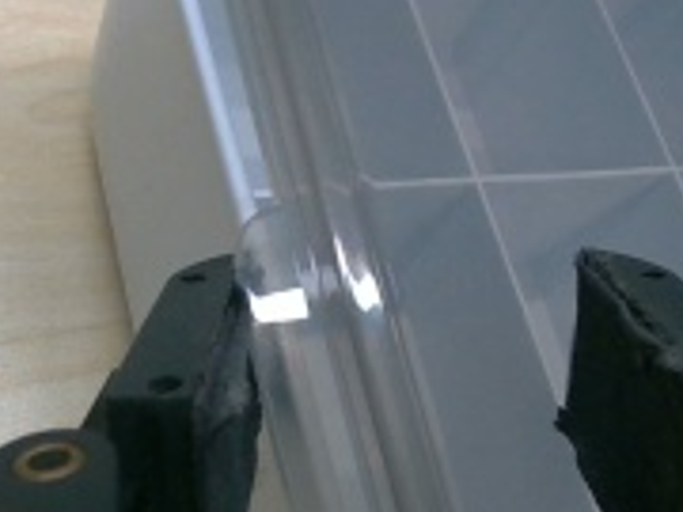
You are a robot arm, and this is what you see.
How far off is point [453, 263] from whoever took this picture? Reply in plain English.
The estimated depth of point [453, 263] from the camera is 17.4 centimetres.
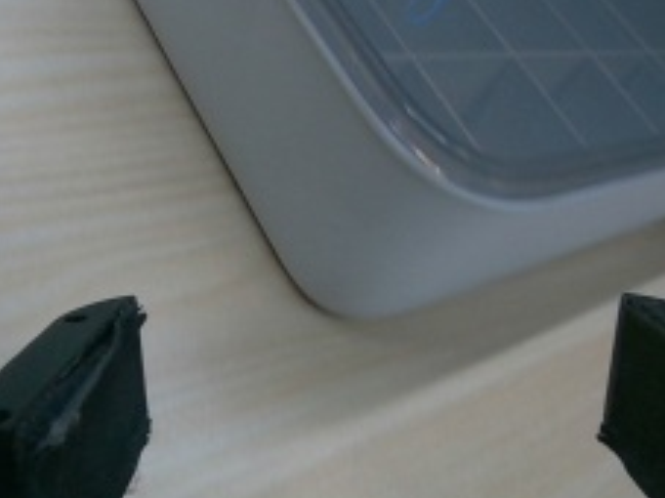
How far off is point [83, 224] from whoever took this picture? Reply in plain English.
The estimated depth of point [83, 224] from the camera is 20.2 centimetres.
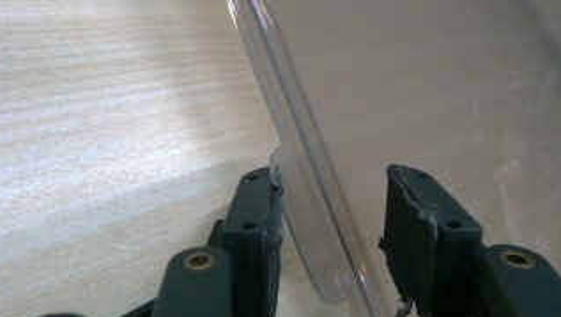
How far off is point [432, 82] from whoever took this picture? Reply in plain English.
The estimated depth of point [432, 82] from the camera is 18.5 centimetres.
